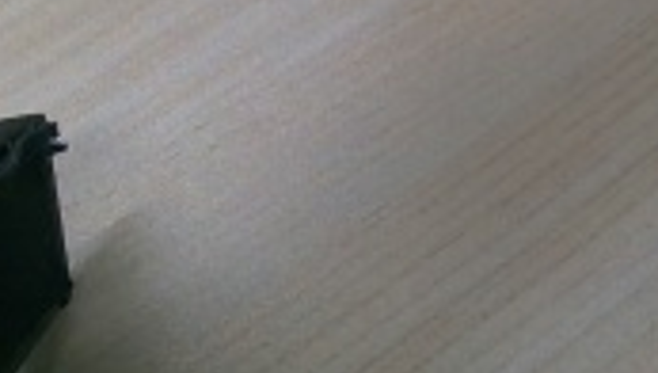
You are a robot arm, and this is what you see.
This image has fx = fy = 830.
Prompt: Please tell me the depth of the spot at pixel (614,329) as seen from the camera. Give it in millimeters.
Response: The depth is 96 millimeters.

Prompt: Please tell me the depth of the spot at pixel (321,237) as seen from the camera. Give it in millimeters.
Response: The depth is 103 millimeters.

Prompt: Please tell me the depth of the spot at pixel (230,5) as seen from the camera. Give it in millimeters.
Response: The depth is 115 millimeters.

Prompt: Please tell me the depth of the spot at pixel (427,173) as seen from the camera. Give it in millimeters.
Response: The depth is 105 millimeters.

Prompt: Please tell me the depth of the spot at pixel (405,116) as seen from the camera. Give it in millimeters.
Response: The depth is 108 millimeters.

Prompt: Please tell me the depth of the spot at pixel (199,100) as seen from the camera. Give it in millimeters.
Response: The depth is 110 millimeters.

